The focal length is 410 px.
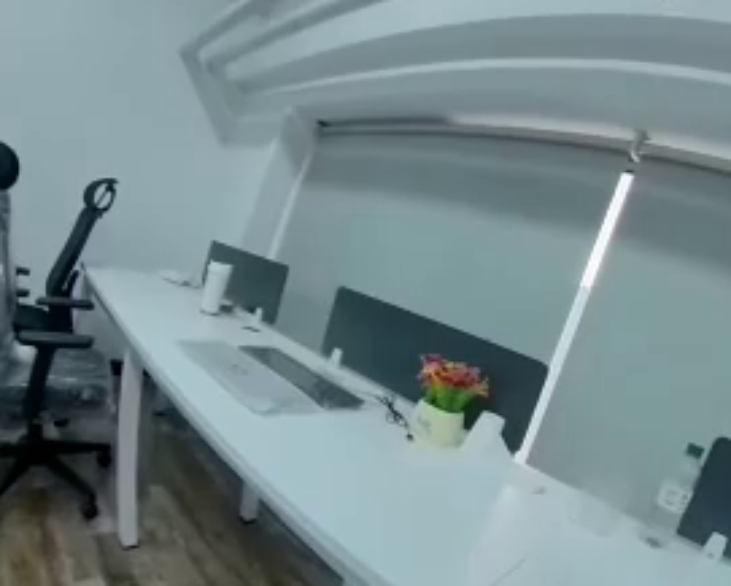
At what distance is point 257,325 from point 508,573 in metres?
1.451

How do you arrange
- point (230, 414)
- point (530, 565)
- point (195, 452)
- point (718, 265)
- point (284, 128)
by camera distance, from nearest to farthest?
point (530, 565) < point (230, 414) < point (718, 265) < point (195, 452) < point (284, 128)

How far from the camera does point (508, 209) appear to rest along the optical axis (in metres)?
1.425

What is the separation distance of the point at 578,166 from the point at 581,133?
4.72 inches

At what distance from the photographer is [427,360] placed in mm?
969

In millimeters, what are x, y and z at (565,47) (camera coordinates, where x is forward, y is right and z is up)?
(1201, 562, 841)

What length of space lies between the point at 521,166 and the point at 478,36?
0.502 metres

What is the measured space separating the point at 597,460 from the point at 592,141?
41.42 inches

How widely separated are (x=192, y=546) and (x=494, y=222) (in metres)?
1.587

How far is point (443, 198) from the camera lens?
166.4cm

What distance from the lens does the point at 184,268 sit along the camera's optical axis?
2.982 metres

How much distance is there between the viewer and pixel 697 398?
0.803 meters

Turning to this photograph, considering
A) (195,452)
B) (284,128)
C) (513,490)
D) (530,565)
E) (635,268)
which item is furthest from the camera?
(284,128)

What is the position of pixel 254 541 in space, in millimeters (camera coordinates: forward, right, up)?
(1471, -491, -907)

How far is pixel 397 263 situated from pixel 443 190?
0.345 m

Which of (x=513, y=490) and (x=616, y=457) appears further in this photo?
(x=616, y=457)

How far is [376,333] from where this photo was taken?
1.274 meters

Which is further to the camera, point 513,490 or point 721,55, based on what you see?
point 721,55

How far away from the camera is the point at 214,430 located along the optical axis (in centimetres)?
70.1

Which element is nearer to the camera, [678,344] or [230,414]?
[230,414]

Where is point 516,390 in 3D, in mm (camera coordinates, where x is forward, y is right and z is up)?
(895, 344, -221)

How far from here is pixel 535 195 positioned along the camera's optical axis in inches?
53.59

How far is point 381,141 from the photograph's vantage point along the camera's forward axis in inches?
81.43
